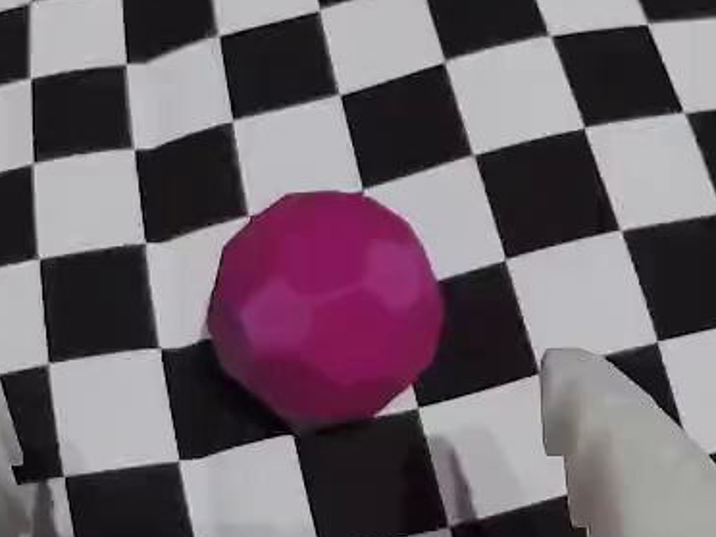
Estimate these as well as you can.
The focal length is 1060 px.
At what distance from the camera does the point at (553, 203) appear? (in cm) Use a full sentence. The camera sees the point at (553, 203) at a depth of 17.6 cm.
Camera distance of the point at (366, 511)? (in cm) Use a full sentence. Along the camera's viewing axis, the point at (366, 511) is 16.0 cm out.
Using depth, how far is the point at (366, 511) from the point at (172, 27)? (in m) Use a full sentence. The real-world distance between the point at (366, 511) and the point at (172, 27) is approximately 0.104 m.
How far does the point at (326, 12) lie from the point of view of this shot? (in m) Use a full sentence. In this image, the depth of the point at (326, 12) is roughly 0.199 m.
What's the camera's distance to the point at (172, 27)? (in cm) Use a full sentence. The range from the camera to the point at (172, 27) is 20.4 cm.
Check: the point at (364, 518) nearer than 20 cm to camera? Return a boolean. true
